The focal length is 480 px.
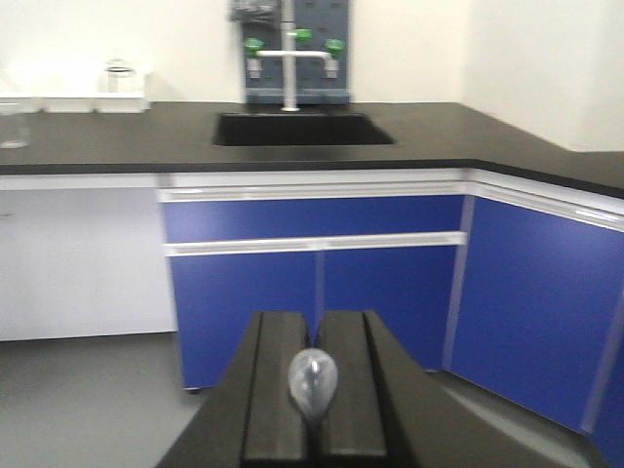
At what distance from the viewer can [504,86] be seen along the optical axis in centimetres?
161.4

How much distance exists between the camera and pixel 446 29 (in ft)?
5.99

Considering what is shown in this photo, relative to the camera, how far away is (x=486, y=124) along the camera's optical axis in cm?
155.9

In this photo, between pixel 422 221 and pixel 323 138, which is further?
pixel 323 138

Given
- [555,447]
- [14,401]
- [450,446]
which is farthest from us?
[14,401]

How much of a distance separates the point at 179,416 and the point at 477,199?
100.8cm

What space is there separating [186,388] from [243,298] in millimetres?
340

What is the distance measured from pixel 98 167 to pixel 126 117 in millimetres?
477

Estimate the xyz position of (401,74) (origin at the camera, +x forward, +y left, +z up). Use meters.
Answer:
(1.876, -0.351, 0.558)

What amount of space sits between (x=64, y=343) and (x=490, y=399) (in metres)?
1.39

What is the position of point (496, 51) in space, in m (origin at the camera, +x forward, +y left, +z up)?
(1.637, -0.627, 0.564)

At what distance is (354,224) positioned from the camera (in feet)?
4.14

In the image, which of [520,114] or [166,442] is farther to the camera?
[520,114]

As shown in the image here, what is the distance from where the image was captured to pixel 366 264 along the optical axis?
1.30m

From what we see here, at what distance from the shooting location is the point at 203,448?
0.07m

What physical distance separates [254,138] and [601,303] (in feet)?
3.60

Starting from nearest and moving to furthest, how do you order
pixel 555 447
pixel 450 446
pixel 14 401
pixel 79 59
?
pixel 450 446
pixel 555 447
pixel 14 401
pixel 79 59

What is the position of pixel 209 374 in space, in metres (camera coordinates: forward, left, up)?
(1.376, 0.289, -0.447)

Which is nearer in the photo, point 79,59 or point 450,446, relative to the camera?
point 450,446

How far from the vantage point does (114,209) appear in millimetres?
1461

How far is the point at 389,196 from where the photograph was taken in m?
1.24

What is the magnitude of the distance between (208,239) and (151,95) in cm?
80.5

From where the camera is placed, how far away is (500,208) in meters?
1.22
